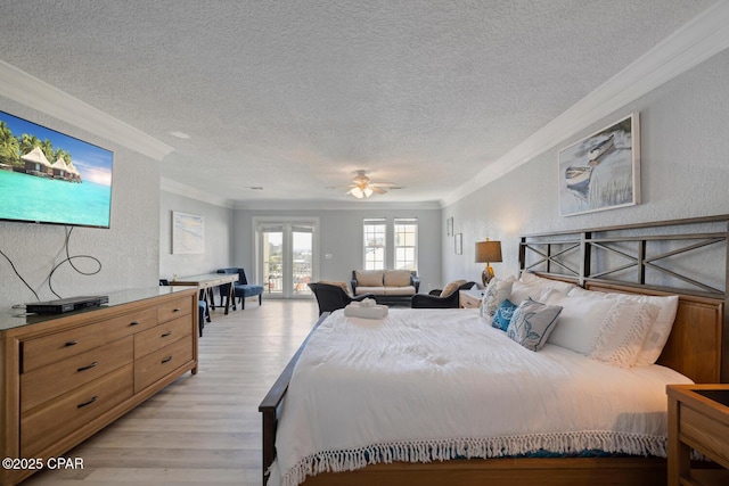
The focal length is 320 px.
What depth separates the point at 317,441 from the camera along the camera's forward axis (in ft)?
5.03

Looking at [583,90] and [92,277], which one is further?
[92,277]

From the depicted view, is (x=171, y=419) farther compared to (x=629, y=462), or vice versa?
(x=171, y=419)

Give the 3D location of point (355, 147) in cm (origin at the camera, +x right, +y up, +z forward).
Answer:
(-10, 112, 373)

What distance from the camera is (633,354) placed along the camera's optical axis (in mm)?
1748

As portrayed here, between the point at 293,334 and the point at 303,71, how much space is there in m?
3.82

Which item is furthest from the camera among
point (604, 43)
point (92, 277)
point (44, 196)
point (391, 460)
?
point (92, 277)

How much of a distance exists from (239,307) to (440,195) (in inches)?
203

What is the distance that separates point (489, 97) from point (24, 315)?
3484 millimetres

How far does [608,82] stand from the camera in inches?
89.1

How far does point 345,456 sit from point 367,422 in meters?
0.19

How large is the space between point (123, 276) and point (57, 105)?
158cm

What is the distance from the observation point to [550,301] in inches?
94.0

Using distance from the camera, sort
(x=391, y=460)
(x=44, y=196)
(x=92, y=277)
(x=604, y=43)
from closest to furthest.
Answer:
(x=391, y=460), (x=604, y=43), (x=44, y=196), (x=92, y=277)

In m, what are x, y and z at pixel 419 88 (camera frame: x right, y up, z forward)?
(0.41, 1.15, 2.36)

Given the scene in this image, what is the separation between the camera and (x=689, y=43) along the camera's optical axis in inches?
69.1

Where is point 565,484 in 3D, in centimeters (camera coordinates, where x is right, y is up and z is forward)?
(99, -119, 156)

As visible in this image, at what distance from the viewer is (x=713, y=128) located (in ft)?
5.58

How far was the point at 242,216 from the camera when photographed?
838cm

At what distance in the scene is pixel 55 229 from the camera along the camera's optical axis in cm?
252

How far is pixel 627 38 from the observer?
5.90 ft

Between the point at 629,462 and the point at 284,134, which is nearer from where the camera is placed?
the point at 629,462

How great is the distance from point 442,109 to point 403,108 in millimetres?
339
